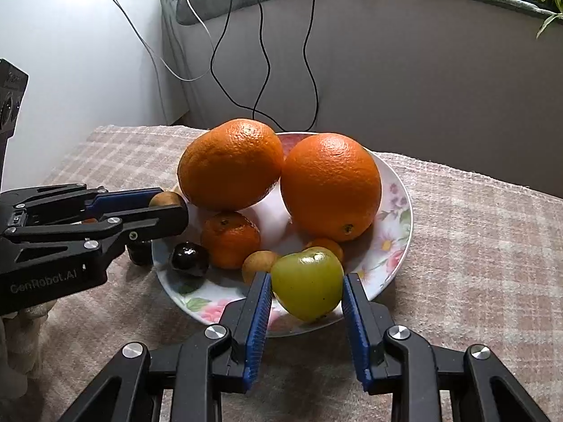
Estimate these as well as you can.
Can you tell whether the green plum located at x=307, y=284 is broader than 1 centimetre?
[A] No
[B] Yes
B
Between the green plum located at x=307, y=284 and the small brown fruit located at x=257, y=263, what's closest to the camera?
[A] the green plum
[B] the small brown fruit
A
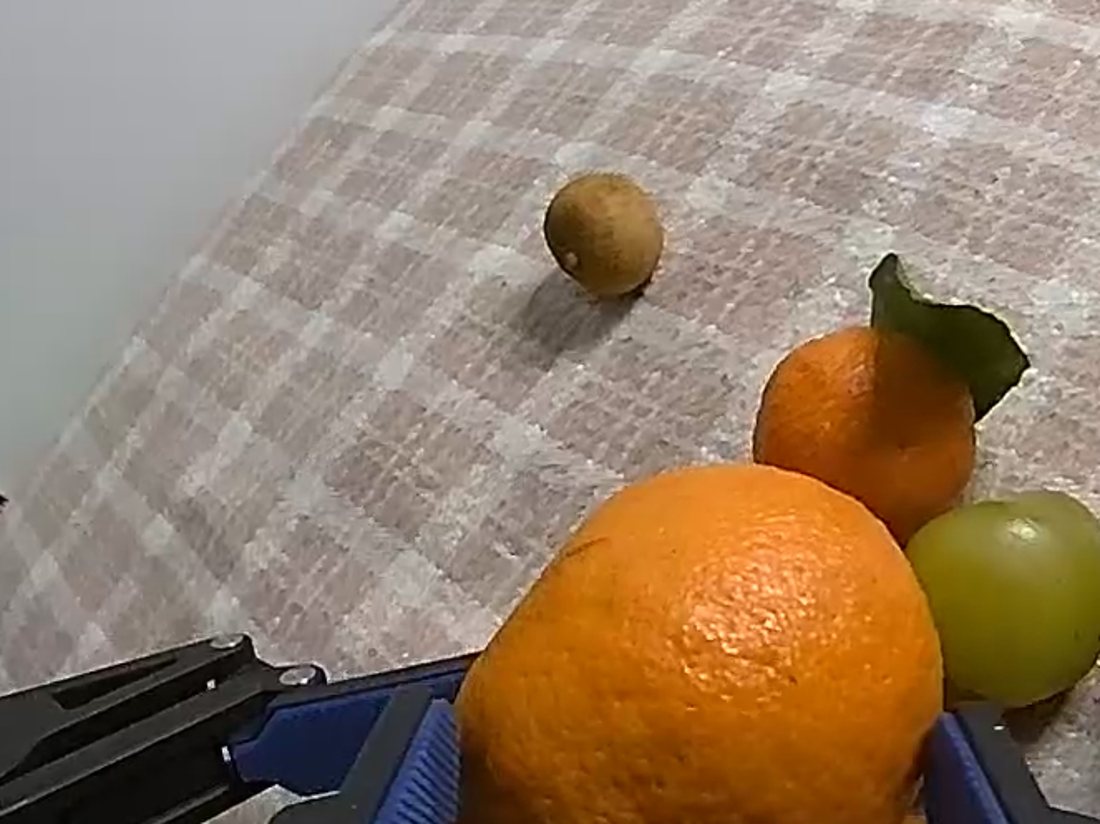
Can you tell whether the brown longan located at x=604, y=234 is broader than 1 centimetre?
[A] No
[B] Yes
B
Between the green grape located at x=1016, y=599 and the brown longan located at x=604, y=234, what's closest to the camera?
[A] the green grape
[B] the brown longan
A
